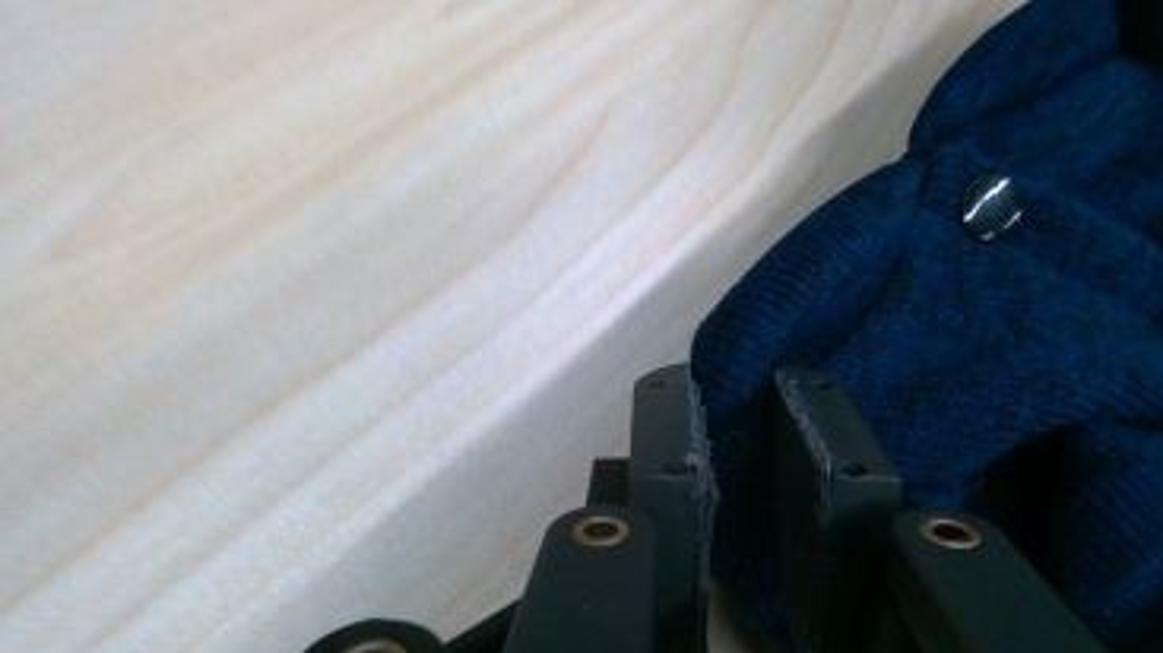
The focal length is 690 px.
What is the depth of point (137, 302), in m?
0.130
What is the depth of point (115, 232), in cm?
13.4
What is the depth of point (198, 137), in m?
0.145
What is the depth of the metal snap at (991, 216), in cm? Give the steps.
Physical size ≈ 1.0 cm
Endpoints: (991, 175), (991, 239)
Apparent size = 239 − 175 = 64 px
Depth = focal length × physical size / apparent size = 690 × 1.0 / 64 = 10.8 cm
